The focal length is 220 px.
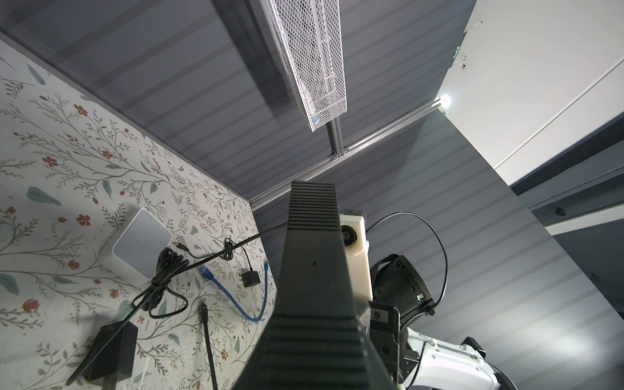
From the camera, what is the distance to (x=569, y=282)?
0.687m

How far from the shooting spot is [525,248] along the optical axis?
74.1 cm

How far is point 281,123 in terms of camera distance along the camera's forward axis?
70.7cm

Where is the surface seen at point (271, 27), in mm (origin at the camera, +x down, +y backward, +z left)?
(-294, -409, 75)

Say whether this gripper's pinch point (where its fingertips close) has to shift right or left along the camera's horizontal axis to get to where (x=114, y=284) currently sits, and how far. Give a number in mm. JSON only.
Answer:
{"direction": "left", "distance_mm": 266}

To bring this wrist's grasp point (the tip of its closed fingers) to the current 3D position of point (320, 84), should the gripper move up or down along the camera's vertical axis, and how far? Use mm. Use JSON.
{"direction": "up", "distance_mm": 273}

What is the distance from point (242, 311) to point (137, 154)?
0.386 meters

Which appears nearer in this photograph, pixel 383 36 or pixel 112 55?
pixel 112 55

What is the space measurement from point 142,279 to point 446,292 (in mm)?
857

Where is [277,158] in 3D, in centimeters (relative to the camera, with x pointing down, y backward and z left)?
(-13.3, -84.8, 13.4)

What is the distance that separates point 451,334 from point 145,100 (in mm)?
1059

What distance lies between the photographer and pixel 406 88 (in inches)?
32.41

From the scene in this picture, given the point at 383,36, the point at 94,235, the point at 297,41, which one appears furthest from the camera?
the point at 383,36

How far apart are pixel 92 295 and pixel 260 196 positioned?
0.748 metres

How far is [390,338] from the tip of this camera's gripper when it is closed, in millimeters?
146

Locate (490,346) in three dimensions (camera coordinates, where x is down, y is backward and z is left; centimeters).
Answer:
(44.3, -68.3, -55.9)

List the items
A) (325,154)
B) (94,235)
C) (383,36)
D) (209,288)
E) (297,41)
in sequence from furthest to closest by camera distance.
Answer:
1. (325,154)
2. (383,36)
3. (209,288)
4. (297,41)
5. (94,235)

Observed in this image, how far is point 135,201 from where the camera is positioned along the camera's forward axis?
1.265 ft

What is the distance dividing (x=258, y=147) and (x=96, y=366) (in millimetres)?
618

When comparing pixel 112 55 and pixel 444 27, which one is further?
pixel 444 27

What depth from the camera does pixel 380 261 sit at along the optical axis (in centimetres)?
28.9

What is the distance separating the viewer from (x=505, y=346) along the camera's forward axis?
679mm

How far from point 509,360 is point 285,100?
3.262 ft

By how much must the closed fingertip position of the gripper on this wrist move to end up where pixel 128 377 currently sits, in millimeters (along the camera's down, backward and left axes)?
(138, -149, 203)

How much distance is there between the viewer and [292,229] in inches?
3.69

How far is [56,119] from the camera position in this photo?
317mm

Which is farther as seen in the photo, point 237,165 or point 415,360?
point 237,165
